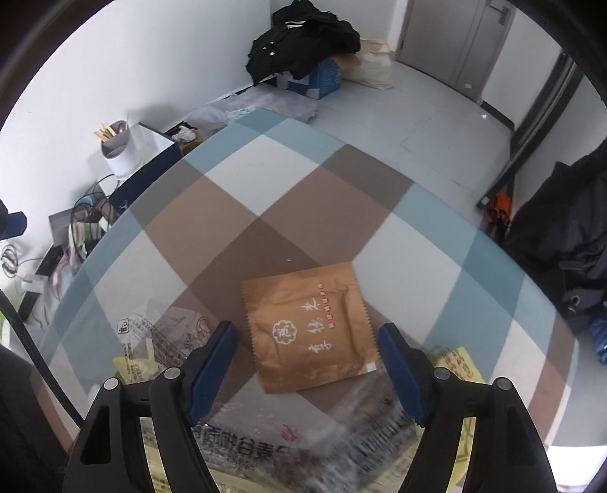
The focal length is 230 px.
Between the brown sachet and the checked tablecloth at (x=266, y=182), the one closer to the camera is the brown sachet.
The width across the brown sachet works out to 2.5 inches.
